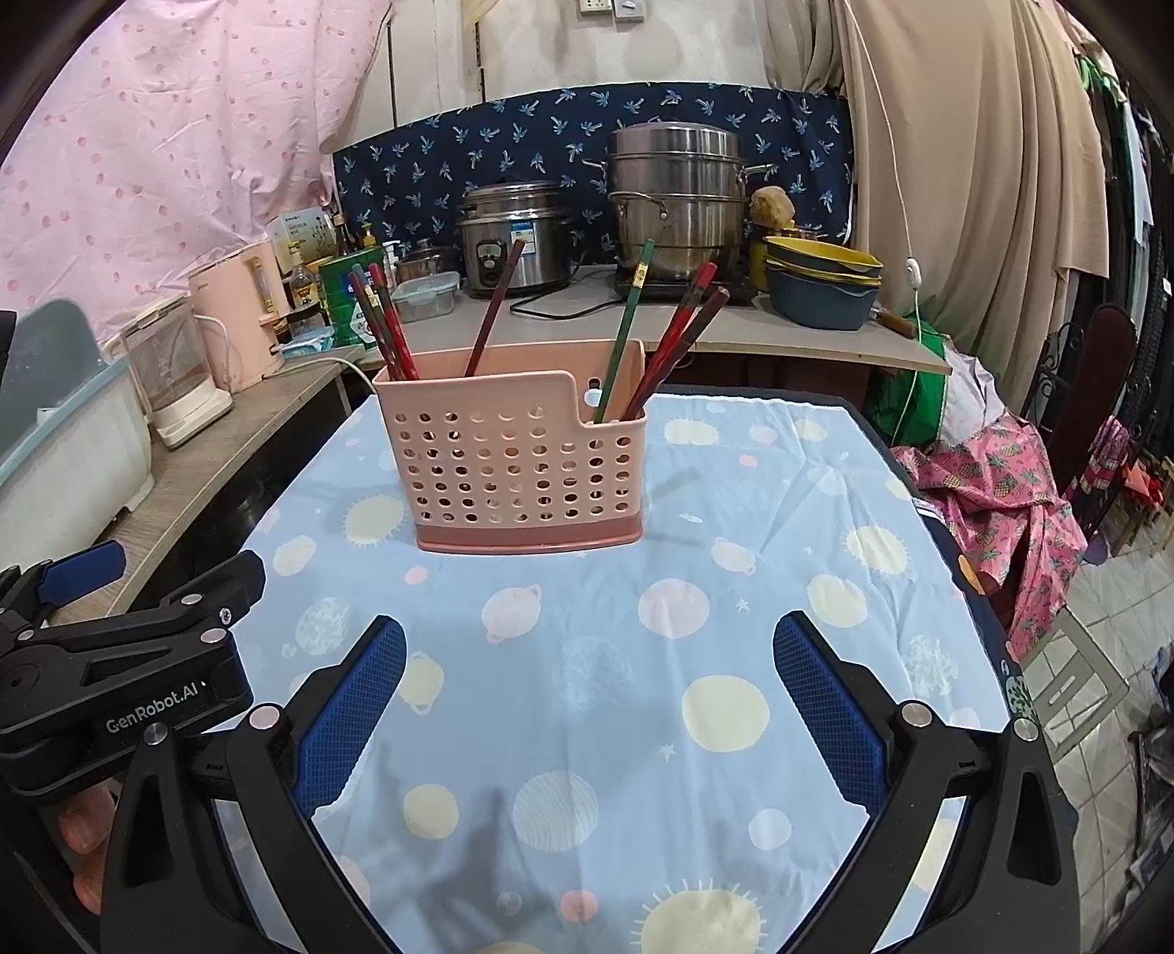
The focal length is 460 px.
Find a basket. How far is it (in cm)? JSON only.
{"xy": [503, 465], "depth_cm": 30.8}
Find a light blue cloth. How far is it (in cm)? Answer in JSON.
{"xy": [593, 723], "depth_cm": 24.0}
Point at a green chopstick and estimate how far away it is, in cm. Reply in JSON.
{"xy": [617, 346], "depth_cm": 32.1}
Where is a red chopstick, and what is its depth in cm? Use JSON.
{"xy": [478, 349], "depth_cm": 31.6}
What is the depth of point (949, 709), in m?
0.208
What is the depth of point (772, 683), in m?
0.249
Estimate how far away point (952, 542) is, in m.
0.332
